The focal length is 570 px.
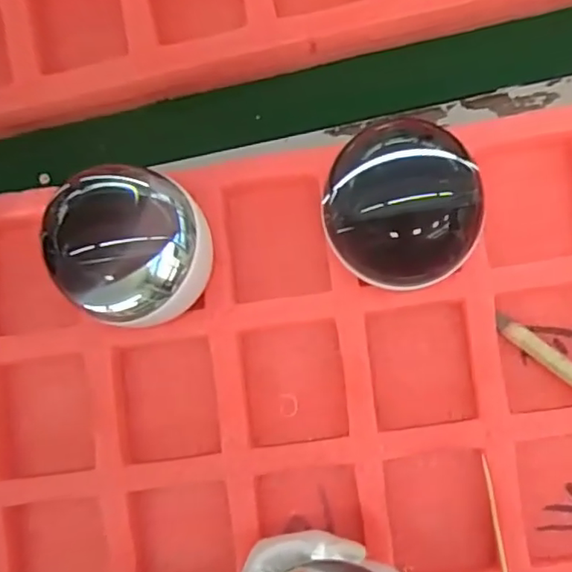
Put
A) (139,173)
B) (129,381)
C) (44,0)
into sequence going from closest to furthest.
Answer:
(139,173), (129,381), (44,0)

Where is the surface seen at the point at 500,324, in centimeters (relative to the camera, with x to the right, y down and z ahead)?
(11.7, 2.1, 29.5)

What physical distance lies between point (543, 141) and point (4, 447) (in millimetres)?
337

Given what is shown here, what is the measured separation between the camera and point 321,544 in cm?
23.8

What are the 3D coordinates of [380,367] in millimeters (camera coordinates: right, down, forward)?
(52, 45, 301)

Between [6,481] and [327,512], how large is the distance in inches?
6.98

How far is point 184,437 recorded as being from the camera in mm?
307

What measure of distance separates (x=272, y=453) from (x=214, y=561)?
66mm

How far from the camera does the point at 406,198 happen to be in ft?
0.872

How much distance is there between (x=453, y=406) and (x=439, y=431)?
16 millimetres

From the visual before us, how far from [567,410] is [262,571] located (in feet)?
0.571

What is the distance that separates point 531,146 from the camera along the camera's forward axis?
30.6 centimetres

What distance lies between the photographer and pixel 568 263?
0.947 feet

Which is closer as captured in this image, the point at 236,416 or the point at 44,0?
the point at 236,416

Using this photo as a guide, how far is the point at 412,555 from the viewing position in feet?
0.920

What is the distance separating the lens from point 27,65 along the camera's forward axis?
376 mm

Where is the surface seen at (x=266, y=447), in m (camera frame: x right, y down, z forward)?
(-0.010, 0.089, 0.301)

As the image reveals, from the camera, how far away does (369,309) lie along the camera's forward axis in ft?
1.002

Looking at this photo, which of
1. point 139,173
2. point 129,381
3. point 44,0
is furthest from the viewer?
point 44,0

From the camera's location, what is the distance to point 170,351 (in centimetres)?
31.4

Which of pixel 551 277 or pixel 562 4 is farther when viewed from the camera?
pixel 562 4

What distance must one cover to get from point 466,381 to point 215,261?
15.1cm

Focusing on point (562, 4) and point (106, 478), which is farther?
point (562, 4)
